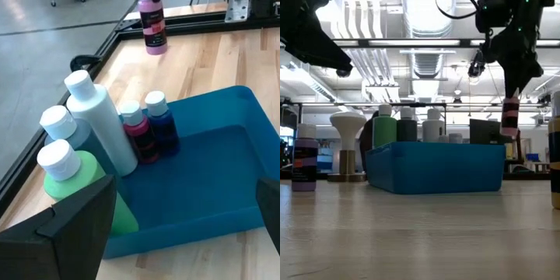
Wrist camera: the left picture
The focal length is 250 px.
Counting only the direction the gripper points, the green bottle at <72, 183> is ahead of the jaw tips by 8.6cm.
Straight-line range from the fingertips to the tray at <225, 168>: 25.3cm.
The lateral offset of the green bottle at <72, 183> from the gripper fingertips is 8.5cm to the left.
